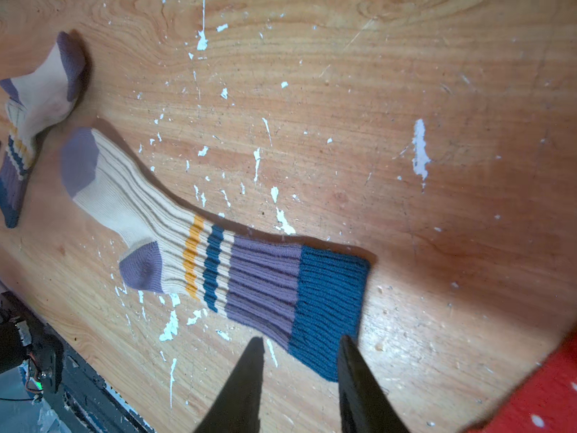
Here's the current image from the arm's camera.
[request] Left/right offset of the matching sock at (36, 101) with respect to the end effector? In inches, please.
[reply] 12.7 left
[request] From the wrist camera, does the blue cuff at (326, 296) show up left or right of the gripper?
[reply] right
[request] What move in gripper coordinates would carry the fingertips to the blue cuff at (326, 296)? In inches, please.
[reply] 0.6 right, 0.9 down, 1.9 forward
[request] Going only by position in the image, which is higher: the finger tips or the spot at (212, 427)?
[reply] the finger tips
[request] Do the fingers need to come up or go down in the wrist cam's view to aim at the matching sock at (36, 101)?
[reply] up
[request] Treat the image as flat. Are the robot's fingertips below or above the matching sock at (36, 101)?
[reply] below
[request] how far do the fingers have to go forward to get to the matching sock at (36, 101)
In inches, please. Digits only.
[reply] 9.9
